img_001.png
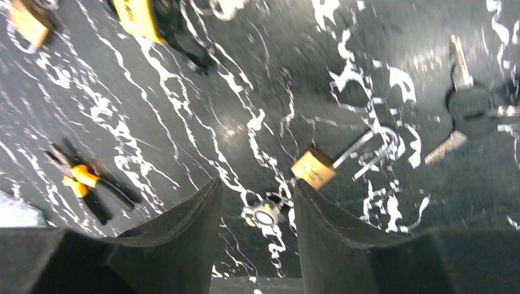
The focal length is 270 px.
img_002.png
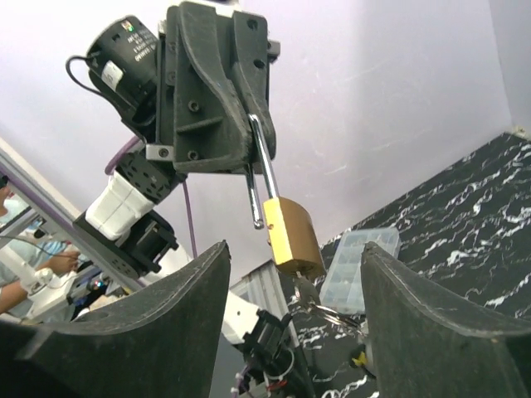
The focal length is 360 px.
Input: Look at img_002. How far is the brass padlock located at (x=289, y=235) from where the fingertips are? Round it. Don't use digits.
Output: Two centimetres.
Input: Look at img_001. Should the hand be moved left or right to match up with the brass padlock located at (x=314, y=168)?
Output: Right.
